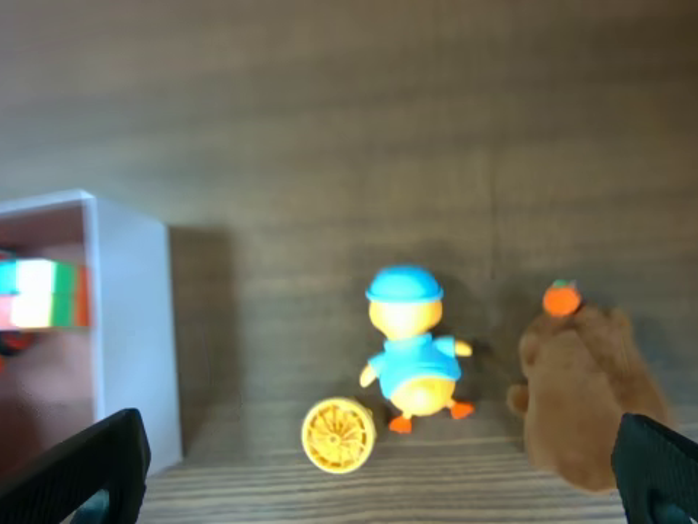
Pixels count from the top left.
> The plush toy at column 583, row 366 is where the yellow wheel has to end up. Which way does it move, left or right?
Right.
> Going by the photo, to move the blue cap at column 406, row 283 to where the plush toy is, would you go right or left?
Right.
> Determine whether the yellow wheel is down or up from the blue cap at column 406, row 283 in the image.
Down.
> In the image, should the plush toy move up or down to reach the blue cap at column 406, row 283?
Up.
